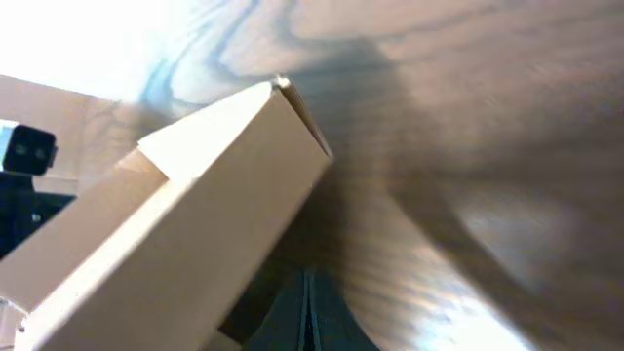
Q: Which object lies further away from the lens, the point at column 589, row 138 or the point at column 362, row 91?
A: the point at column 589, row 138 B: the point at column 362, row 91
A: B
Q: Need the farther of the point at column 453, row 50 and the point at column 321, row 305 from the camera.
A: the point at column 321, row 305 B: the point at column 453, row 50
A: B
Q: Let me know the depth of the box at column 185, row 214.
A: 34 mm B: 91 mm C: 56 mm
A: B
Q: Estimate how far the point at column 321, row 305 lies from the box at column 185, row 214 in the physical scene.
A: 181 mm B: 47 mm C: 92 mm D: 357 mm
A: B
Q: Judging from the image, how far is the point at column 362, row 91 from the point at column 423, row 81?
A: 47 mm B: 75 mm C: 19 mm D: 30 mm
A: D
